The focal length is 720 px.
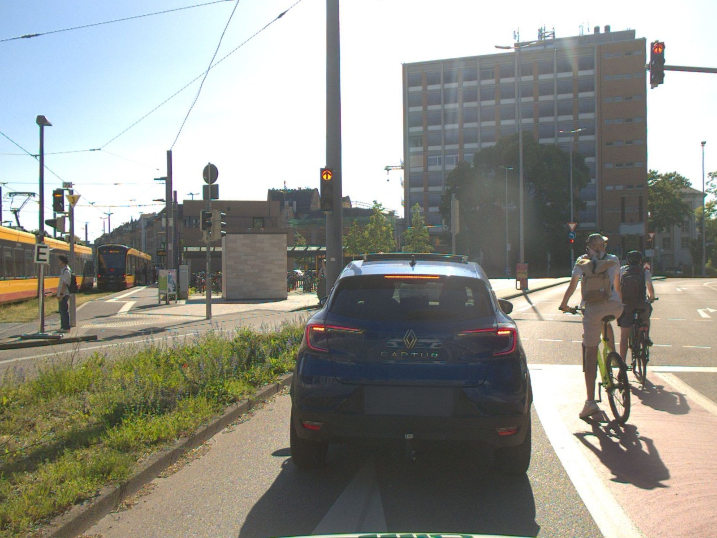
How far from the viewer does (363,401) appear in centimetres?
498

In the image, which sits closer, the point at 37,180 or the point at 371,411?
the point at 371,411

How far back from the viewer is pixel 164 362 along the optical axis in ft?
29.2

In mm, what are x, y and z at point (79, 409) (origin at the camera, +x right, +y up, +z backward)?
(-2619, -1257, -6870)

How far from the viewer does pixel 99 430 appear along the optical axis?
6.00 m

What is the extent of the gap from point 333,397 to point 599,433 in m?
3.27

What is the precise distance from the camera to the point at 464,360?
489cm

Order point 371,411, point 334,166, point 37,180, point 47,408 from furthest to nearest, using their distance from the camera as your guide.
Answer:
point 37,180
point 334,166
point 47,408
point 371,411

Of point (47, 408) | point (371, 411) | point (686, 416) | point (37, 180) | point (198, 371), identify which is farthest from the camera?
point (37, 180)

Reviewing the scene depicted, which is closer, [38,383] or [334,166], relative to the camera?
[38,383]

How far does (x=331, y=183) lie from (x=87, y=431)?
8.78 m

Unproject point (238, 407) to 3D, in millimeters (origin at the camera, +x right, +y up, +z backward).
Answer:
(-1199, -1323, -7290)

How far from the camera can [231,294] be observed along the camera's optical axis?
3217 centimetres

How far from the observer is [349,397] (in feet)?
16.3

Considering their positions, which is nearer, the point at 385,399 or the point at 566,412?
the point at 385,399

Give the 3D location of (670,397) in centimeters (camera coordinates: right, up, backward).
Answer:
(367, -145, -844)

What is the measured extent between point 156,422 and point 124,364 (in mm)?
3270

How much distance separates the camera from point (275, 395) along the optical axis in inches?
332

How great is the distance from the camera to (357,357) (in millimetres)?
4991

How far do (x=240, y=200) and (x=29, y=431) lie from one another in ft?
212

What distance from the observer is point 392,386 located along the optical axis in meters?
4.92

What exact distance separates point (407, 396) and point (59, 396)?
4.08m

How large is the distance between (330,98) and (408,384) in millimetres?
10294
